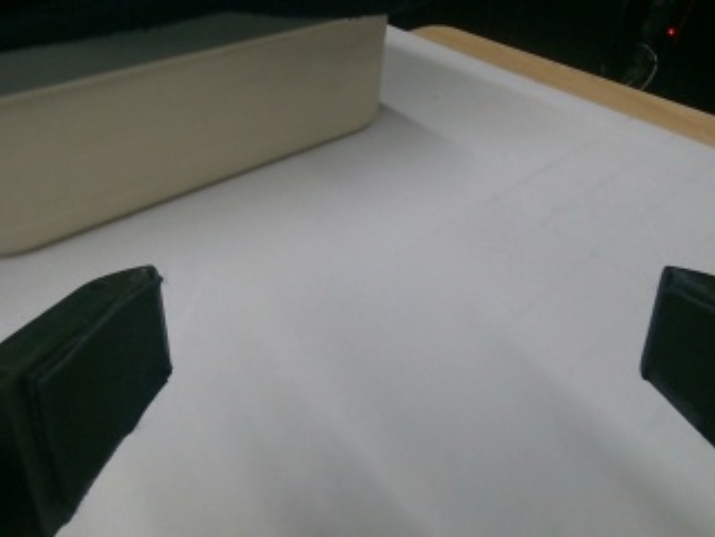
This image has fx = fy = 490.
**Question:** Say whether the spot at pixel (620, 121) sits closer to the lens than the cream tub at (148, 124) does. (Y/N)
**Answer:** N

